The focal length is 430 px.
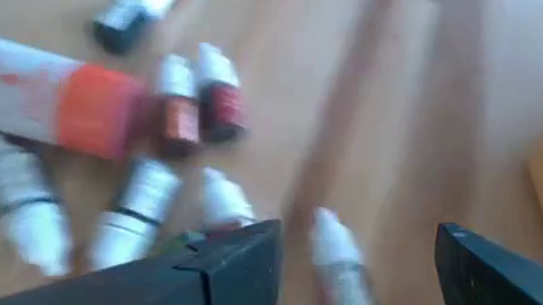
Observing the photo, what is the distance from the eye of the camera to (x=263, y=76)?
0.725 ft

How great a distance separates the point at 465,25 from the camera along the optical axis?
260 mm

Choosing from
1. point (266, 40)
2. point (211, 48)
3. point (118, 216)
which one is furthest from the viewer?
point (266, 40)

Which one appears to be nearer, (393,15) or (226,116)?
(226,116)

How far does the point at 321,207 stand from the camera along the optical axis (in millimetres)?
195

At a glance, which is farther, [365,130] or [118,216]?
[365,130]

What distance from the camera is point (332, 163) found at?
20.5 centimetres

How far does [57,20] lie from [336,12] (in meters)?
0.143

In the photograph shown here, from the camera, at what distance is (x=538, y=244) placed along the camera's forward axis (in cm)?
20.2

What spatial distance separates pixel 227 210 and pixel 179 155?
1.40 inches

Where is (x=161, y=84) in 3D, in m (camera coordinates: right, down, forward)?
(-0.047, -0.030, 0.195)

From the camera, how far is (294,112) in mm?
215

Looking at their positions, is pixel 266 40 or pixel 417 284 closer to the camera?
pixel 417 284

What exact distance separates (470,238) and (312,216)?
10.8 centimetres

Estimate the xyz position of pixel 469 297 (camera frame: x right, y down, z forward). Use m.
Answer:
(0.040, 0.029, 0.081)

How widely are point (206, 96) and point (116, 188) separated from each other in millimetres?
54

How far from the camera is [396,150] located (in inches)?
8.41

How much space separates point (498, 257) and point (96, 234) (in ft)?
0.492

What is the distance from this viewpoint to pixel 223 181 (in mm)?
181

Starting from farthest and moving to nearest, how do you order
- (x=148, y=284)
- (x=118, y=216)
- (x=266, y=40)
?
(x=266, y=40), (x=118, y=216), (x=148, y=284)

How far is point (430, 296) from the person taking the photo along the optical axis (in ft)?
0.602

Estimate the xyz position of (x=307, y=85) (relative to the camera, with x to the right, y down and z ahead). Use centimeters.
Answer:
(1.9, -3.5, 22.3)
